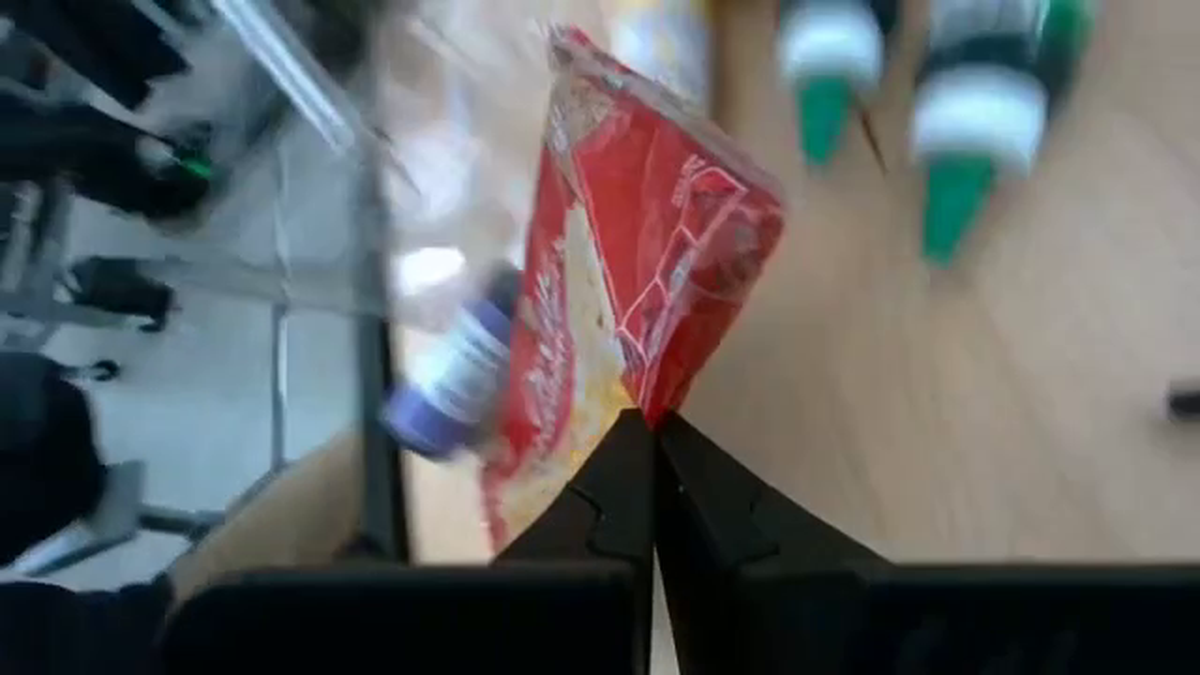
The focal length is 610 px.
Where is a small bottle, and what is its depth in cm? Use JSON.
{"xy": [1005, 44], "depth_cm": 14.0}
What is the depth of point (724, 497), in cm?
7.2
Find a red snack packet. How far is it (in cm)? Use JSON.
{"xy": [657, 225], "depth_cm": 10.2}
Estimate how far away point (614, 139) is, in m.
0.114
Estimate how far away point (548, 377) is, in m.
0.139
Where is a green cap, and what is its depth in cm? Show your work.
Location: (957, 190)
Edges: (956, 251), (962, 156)
Apparent span = √((962 - 956)² + (251 - 156)²) = 95 px
Actual span ≈ 2.3 cm
Distance = focal length · actual span / apparent span = 610 · 2.3 / 95 = 14.8 cm
